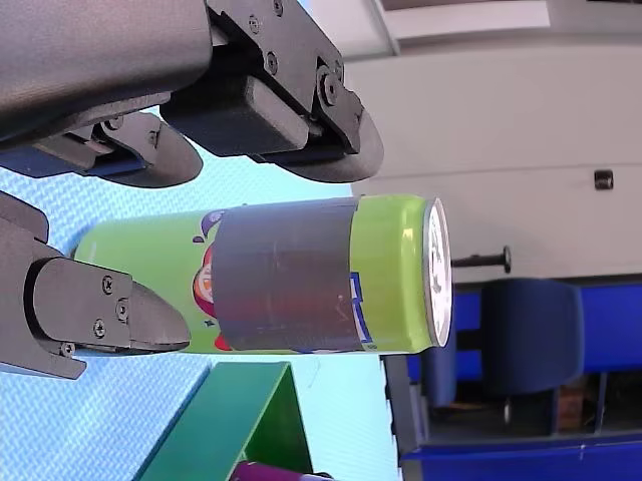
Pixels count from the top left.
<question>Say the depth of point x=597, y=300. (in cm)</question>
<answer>240.3 cm</answer>
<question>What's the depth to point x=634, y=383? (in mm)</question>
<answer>2680 mm</answer>
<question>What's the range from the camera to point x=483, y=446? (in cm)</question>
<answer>283.2 cm</answer>
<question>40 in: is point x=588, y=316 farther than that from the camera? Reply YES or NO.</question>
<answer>YES</answer>
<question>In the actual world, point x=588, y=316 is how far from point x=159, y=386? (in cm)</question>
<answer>249.1 cm</answer>
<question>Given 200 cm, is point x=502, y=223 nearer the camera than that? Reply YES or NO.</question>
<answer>NO</answer>
